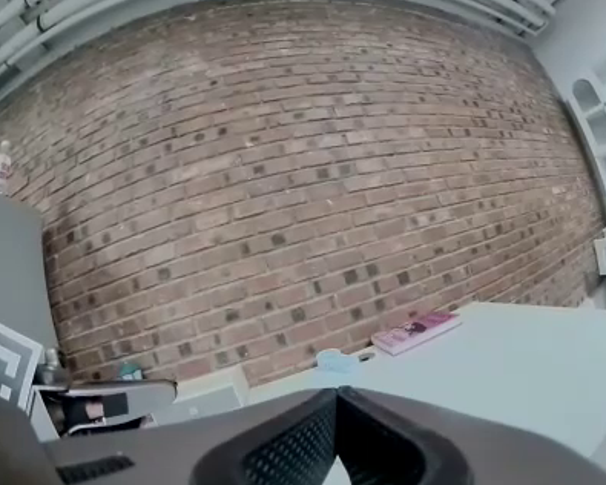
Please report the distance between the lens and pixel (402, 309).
Roughly 70.4 centimetres.
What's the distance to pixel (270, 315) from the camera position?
Roughly 67.1 centimetres.
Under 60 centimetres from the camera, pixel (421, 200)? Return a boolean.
False
